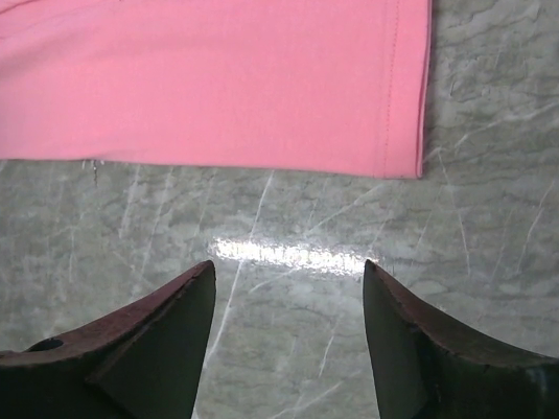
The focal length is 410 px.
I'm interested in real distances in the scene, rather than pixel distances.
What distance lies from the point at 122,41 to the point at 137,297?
0.190 m

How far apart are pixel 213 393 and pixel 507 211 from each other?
0.783ft

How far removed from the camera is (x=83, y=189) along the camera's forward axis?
0.338m

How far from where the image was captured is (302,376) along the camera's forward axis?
10.60 inches

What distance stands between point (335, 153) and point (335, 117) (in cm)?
2.0

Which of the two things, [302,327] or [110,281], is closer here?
[302,327]

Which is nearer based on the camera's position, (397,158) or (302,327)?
(397,158)

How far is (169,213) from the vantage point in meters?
0.301

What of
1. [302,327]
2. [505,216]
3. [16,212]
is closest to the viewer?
[505,216]

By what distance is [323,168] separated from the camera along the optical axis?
0.791ft

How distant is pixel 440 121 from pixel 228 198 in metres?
0.140

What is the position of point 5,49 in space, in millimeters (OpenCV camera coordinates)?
(-223, -130, 348)

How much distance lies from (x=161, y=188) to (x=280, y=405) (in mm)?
175

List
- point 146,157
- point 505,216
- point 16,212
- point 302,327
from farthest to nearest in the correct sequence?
point 16,212 → point 146,157 → point 302,327 → point 505,216

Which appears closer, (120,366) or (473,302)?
(120,366)

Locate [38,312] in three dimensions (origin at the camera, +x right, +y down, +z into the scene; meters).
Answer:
(-0.225, 0.097, 0.391)

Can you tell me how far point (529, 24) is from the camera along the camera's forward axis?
0.614 feet

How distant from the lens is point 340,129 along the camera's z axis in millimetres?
232

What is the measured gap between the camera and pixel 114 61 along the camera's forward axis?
299 millimetres

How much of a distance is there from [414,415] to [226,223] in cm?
21.6

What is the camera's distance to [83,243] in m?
0.348

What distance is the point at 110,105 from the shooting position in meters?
0.306

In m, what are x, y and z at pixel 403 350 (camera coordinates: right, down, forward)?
(0.026, 0.029, 0.083)
